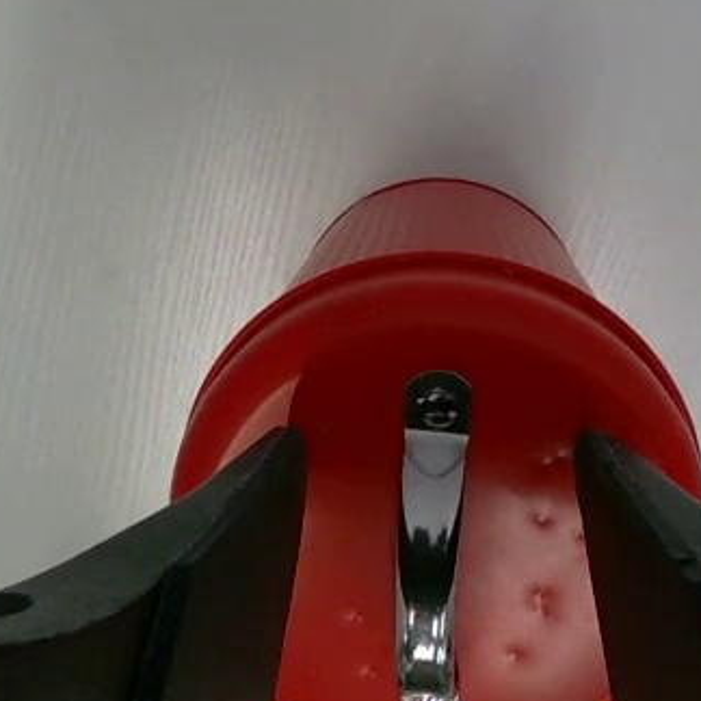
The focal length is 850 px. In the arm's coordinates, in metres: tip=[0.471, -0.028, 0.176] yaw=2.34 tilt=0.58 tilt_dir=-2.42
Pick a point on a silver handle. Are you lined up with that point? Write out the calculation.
Silver handle: pixel (433, 541)
Where the gripper would land: (446, 452)
Offset right in the picture ≈ -0.003 m
Offset up in the picture ≈ -0.017 m
Picture right, in the arm's axes = (cos(yaw), sin(yaw)) = (cos(2.34), sin(2.34)) = (-0.696, 0.718)
Picture up, in the arm's axes = (-sin(yaw), cos(yaw)) = (-0.718, -0.696)
Move = offset right · picture right + offset up · picture up = -0.003 · (-0.696, 0.718) + (-0.017) · (-0.718, -0.696) = (0.014, 0.010) m
Goal = tip + move = (0.471, -0.028) + (0.014, 0.010) = (0.485, -0.018) m
Distance to move = √(0.014² + 0.010²) = 0.017 m
Lined up (within 0.02 m)? 0.017 < 0.02, so yes
